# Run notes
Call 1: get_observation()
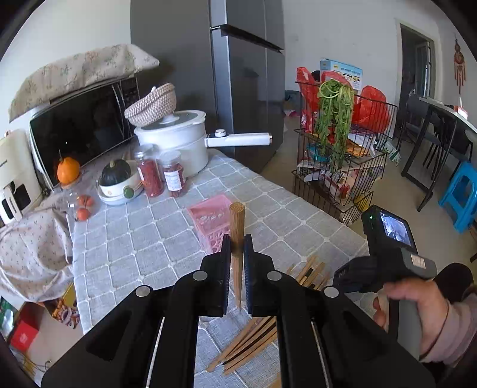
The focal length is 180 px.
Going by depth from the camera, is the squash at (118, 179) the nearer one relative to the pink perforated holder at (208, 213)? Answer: No.
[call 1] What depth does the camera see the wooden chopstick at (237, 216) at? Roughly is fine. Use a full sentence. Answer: The estimated depth of the wooden chopstick at (237, 216) from the camera is 107 mm.
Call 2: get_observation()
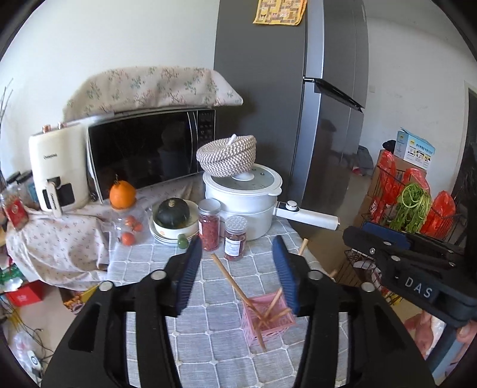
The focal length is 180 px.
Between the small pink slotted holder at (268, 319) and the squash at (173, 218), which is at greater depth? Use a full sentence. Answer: Of the pair the small pink slotted holder at (268, 319) and the squash at (173, 218), the one farther out is the squash.
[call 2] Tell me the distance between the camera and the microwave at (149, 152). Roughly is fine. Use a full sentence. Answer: The range from the camera to the microwave at (149, 152) is 540 mm.
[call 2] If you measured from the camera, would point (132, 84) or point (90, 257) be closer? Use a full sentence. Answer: Of point (132, 84) and point (90, 257), the lower depth value goes to point (132, 84).
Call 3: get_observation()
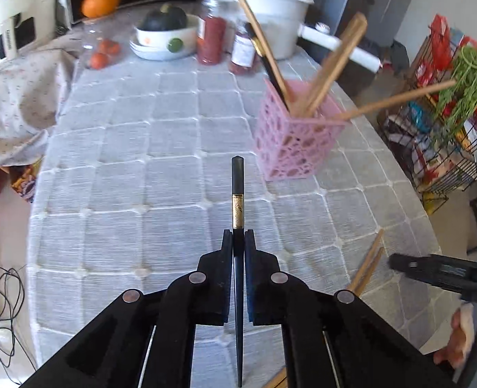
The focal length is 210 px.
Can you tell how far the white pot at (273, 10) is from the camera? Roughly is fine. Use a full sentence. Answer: The camera's distance to the white pot at (273, 10) comes out to 299 mm.
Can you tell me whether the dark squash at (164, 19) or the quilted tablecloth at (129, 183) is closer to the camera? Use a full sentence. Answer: Of the quilted tablecloth at (129, 183) and the dark squash at (164, 19), the one nearer the lens is the quilted tablecloth.
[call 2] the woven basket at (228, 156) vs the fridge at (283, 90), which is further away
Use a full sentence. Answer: Of the pair the woven basket at (228, 156) and the fridge at (283, 90), the one farther out is the fridge.
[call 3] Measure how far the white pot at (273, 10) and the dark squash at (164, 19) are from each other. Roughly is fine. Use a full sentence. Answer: The white pot at (273, 10) and the dark squash at (164, 19) sit about 229 mm from each other.
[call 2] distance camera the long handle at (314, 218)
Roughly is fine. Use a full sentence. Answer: The long handle at (314, 218) is at a depth of 524 mm.
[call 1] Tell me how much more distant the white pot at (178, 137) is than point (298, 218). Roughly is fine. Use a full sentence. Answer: The white pot at (178, 137) sits deeper in the scene than point (298, 218), by 62 mm.
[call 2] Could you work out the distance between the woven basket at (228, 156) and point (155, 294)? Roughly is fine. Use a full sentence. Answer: The real-world distance between the woven basket at (228, 156) and point (155, 294) is approximately 433 mm.
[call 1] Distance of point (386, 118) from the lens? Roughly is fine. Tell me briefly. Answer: The camera is separated from point (386, 118) by 406 mm.
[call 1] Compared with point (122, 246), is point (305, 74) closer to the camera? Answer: No.
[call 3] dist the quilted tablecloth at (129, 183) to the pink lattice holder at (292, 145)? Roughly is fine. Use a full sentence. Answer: The distance of the quilted tablecloth at (129, 183) from the pink lattice holder at (292, 145) is about 192 mm.
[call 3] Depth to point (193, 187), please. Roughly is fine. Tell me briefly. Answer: The z-distance from the camera to point (193, 187) is 243 mm.
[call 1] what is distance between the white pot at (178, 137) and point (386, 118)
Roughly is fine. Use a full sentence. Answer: Measured in 3D, the distance from the white pot at (178, 137) to point (386, 118) is 650 mm.
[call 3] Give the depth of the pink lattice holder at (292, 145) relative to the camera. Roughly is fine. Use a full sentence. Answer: The photo places the pink lattice holder at (292, 145) at a depth of 208 mm.
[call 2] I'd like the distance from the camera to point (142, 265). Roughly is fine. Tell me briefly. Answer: The camera's distance to point (142, 265) comes out to 439 mm.
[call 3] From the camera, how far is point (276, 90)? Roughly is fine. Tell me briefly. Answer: The depth at point (276, 90) is 210 mm.
